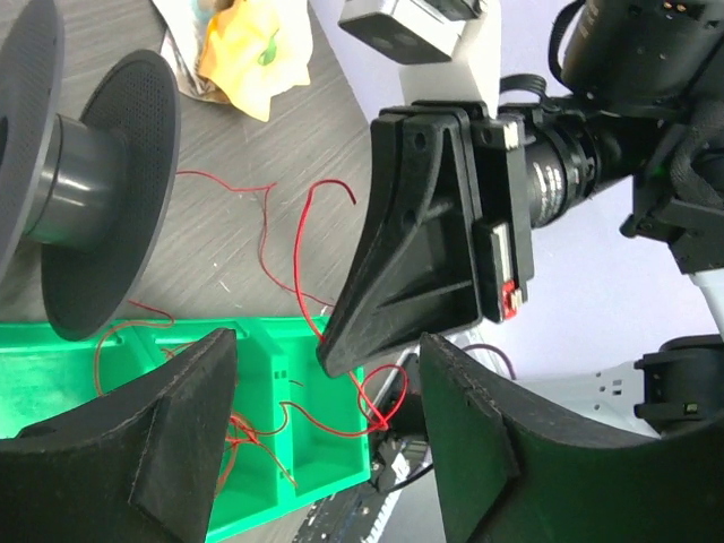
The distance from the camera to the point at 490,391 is 4 inches.
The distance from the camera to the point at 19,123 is 9 inches.
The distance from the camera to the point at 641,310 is 31 inches.
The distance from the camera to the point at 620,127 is 10 inches.
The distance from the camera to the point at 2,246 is 8 inches.
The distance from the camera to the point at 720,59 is 8 inches.
